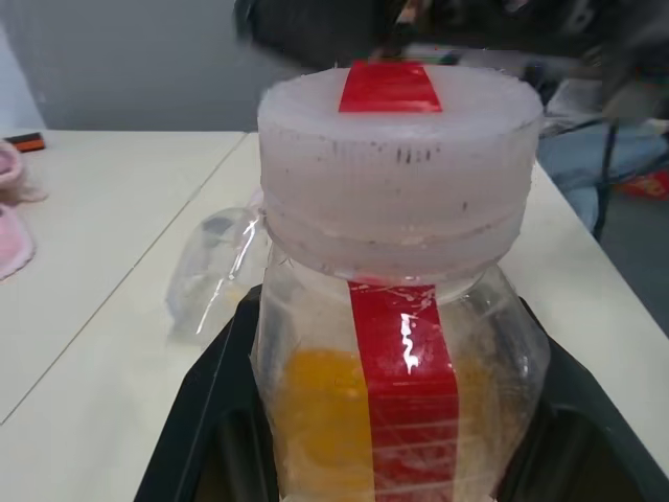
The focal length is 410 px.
- pixel x=548, y=41-pixel x=243, y=360 closer to camera: pixel x=243, y=360
- pixel x=444, y=466 distance to camera (inches): 2.4
- measured depth of pixel x=461, y=43 (inches): 4.6
- 3D dist pixel x=461, y=43 to pixel x=548, y=41 (inches): 1.0
- camera range gap pixel x=30, y=199 over pixel x=538, y=454 (inches): 15.7
- pixel x=67, y=363 depth value (inches): 10.6
- est. distance pixel x=67, y=363 to pixel x=444, y=466 (inches): 11.4
- direct distance pixel x=538, y=454–pixel x=30, y=199 (inches): 21.9
